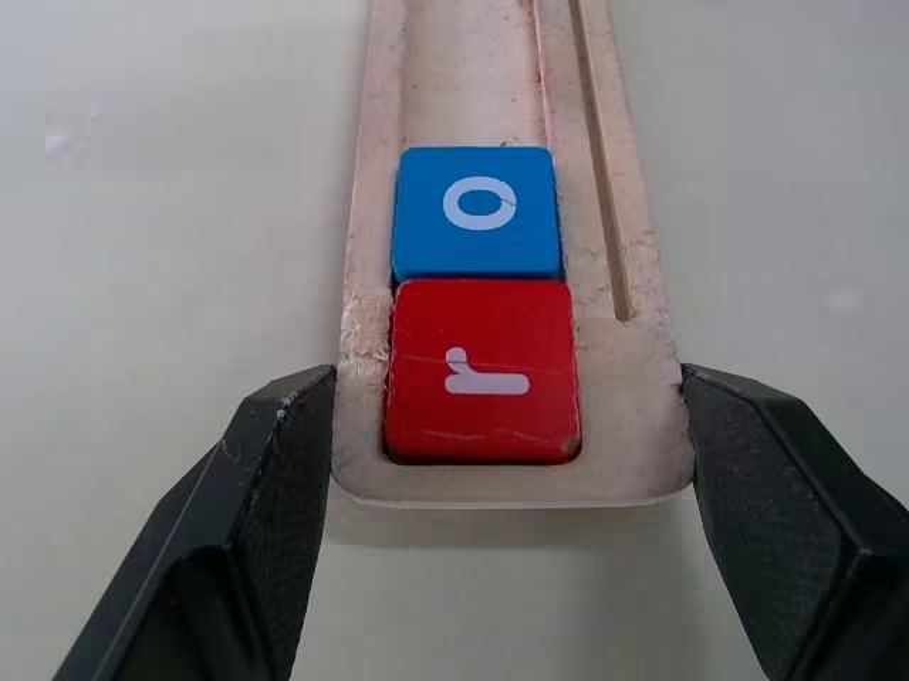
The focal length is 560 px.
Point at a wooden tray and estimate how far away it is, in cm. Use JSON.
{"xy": [462, 71], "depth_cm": 13.5}
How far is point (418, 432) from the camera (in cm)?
9.1
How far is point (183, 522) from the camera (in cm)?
6.1
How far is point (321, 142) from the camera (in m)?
0.145
